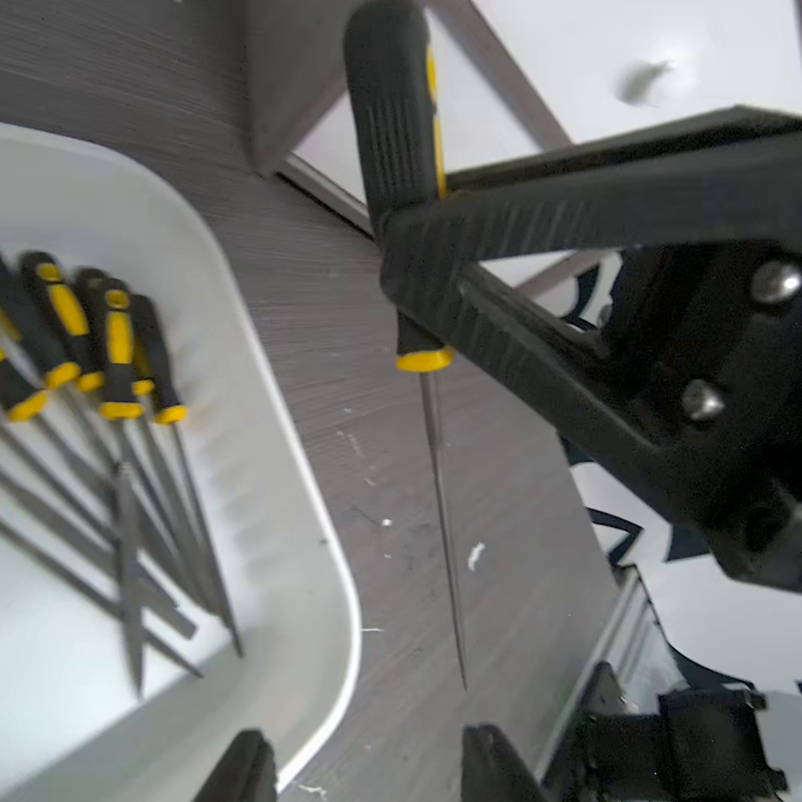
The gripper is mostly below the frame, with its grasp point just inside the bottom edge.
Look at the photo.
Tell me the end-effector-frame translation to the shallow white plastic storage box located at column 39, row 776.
Left 11.5 centimetres, down 9.4 centimetres, forward 6.1 centimetres.
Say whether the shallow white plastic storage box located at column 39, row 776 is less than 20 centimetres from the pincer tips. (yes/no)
Yes.
